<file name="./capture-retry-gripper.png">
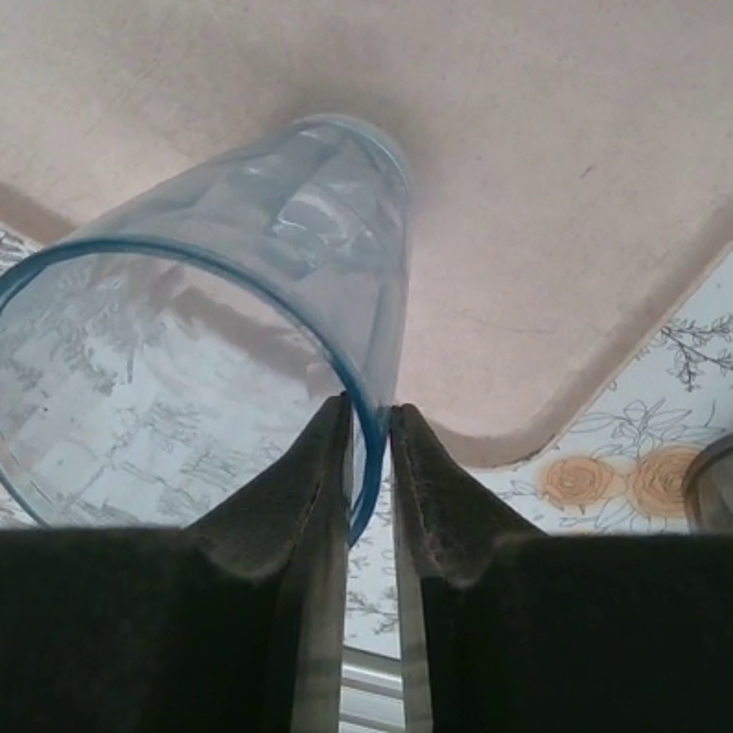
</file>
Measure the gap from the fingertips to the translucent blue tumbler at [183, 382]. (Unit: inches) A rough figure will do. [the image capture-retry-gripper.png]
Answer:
2 inches
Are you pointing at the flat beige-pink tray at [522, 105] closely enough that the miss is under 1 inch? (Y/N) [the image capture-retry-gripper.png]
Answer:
N
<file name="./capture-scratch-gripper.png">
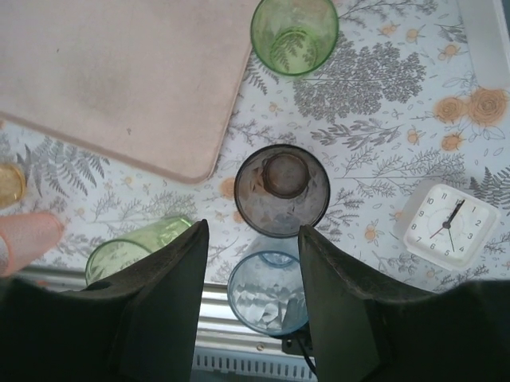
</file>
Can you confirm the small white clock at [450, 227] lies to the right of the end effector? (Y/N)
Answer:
Y
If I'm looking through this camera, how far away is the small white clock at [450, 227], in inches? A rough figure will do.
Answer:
14 inches
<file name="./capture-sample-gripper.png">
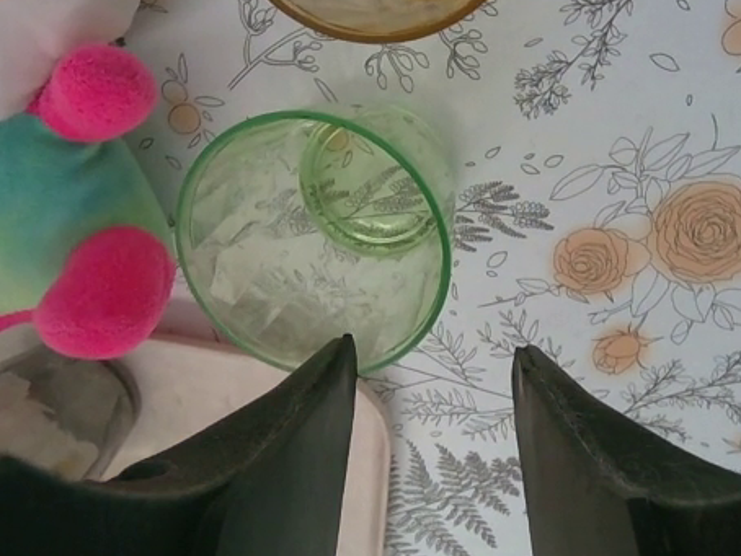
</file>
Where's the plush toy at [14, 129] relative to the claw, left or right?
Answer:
Left
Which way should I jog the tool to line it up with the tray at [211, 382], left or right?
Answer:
Left
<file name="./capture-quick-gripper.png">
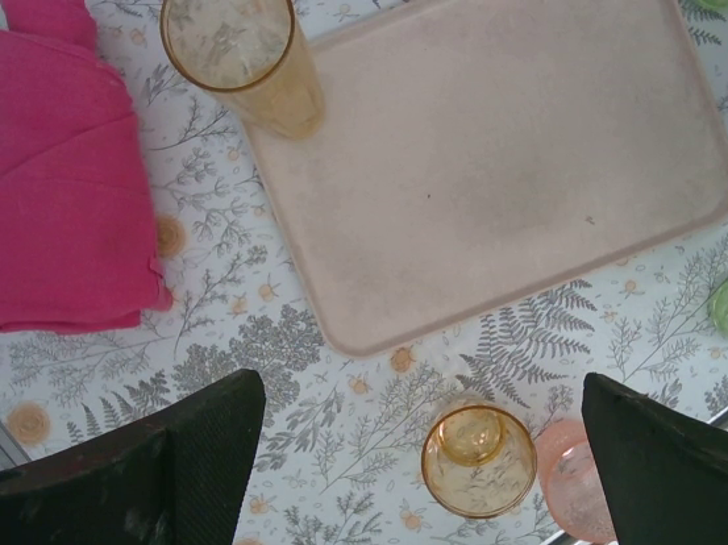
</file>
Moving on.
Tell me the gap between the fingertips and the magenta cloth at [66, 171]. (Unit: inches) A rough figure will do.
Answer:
15 inches
